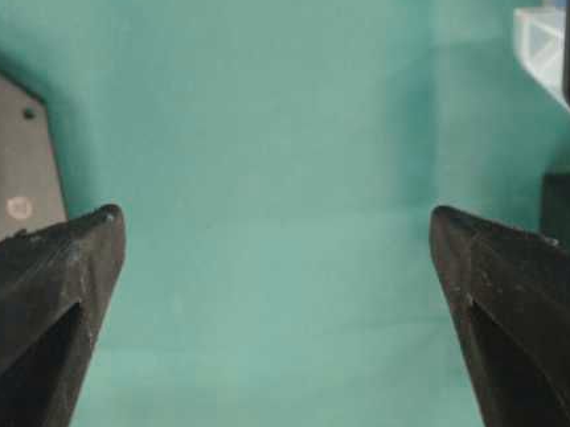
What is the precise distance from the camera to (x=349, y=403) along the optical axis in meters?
0.460

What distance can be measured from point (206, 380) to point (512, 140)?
199mm

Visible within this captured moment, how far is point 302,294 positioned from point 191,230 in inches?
2.61

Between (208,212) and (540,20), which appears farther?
(208,212)

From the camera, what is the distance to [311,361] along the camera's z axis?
1.468 feet

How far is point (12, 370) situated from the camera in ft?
0.441

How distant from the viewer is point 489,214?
1.368 ft

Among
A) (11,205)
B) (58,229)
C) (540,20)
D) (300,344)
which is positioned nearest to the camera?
(58,229)

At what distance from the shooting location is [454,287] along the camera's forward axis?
0.149m

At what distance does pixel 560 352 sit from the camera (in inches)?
4.12

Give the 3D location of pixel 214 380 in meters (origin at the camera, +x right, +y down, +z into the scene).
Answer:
(-0.037, 0.088, 0.448)

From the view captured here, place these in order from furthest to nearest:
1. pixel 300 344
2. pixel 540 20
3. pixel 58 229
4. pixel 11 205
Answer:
pixel 300 344, pixel 11 205, pixel 540 20, pixel 58 229

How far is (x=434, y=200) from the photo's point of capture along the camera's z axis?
0.412 meters

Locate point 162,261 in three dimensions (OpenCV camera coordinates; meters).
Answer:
(-0.061, 0.024, 0.417)

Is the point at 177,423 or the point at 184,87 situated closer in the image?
the point at 184,87

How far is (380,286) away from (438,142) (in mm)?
81

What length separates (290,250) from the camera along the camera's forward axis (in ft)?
1.374

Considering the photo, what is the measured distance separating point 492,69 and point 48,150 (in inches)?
8.12

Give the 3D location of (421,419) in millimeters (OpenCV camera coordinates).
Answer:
(75, 113, 468)

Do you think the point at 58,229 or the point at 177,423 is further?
the point at 177,423

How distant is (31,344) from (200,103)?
0.264 metres

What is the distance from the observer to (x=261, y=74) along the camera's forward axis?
381 millimetres

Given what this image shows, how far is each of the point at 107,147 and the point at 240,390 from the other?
0.152m
